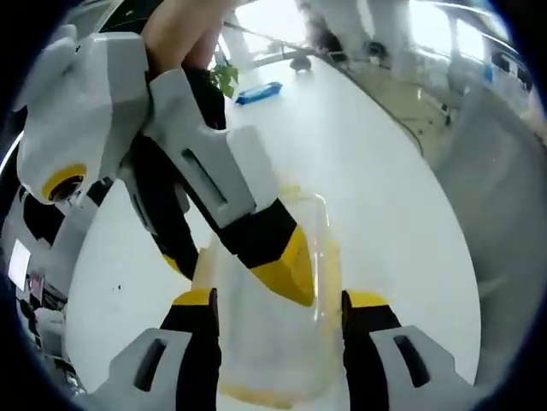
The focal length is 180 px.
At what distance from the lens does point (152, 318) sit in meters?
0.185

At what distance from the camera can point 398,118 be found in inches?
66.56

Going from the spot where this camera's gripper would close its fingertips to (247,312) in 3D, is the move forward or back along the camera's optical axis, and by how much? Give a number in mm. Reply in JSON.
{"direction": "forward", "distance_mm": 49}

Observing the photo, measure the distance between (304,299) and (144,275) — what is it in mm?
300

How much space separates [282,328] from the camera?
6.05 inches

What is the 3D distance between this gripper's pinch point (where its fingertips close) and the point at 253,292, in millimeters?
82

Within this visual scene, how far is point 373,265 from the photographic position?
16.7cm

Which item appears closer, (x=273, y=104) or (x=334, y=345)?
(x=334, y=345)

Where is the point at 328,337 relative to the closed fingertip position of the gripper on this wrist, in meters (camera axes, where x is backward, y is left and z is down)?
(-0.012, -0.050, 0.076)

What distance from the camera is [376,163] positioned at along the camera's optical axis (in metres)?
0.250

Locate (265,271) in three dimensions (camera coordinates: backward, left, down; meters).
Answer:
(-0.082, 0.007, 0.031)

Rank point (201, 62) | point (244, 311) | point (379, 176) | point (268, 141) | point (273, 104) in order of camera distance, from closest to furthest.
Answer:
point (201, 62)
point (244, 311)
point (379, 176)
point (268, 141)
point (273, 104)

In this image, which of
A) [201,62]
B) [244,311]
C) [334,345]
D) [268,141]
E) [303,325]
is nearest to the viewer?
[201,62]

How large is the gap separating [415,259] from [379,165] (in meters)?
0.155

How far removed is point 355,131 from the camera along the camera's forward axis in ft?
1.031

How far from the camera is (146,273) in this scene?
0.240 meters

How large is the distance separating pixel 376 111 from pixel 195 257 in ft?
1.499

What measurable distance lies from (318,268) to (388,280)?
3.11 inches

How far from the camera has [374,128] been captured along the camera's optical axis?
30.7cm

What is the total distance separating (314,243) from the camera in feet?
0.668

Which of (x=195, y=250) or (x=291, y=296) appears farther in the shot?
(x=195, y=250)

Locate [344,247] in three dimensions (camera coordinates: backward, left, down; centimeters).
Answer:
(-19.1, -7.3, 4.6)

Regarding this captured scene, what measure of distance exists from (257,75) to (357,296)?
1.293 meters

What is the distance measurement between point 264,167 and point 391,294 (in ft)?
0.577

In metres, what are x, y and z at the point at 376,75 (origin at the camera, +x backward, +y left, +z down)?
(-2.540, -1.949, -2.600)

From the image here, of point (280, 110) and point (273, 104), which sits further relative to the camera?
point (273, 104)

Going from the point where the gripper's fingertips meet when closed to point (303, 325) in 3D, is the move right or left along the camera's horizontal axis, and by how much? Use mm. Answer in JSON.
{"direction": "right", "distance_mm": 27}
